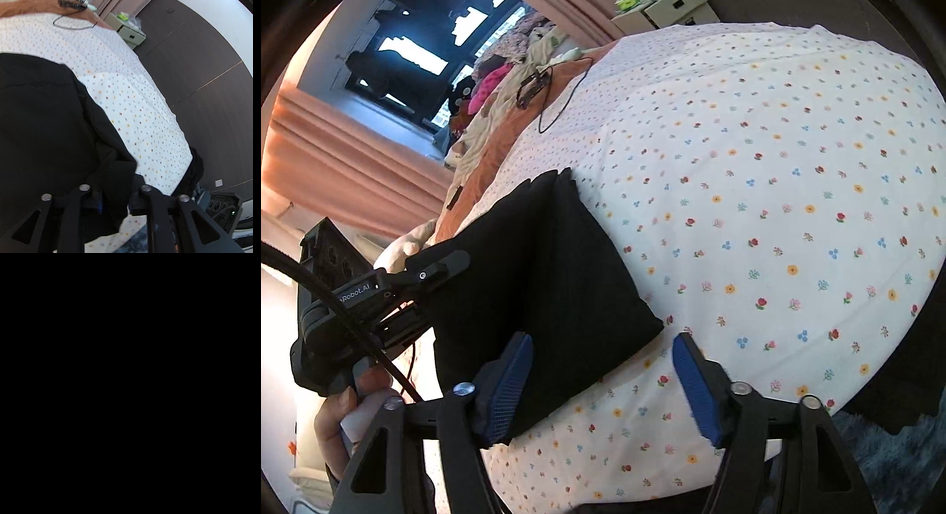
Which is closer to where the photo was taken from, the surface at [147, 173] or the garment at pixel [20, 125]?
Answer:
the garment at pixel [20, 125]
what is distance of the surface at [142, 30] to the camera
Answer:
~51.8 inches
which one closer to camera, the surface at [65, 205] or the surface at [60, 74]?
Answer:
the surface at [65, 205]
